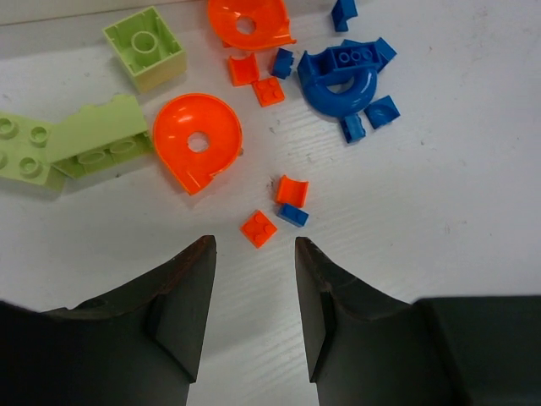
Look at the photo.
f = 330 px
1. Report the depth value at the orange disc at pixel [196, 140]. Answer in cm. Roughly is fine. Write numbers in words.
Nineteen centimetres
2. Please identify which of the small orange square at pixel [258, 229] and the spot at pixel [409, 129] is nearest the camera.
The small orange square at pixel [258, 229]
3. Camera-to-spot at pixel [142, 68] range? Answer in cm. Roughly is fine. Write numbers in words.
Eighteen centimetres
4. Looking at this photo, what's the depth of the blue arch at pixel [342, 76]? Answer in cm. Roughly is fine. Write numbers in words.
Twenty-one centimetres
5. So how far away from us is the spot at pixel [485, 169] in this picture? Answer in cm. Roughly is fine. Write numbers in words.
Twenty-three centimetres
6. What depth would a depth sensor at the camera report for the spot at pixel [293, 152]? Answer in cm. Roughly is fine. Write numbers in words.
Twenty-one centimetres
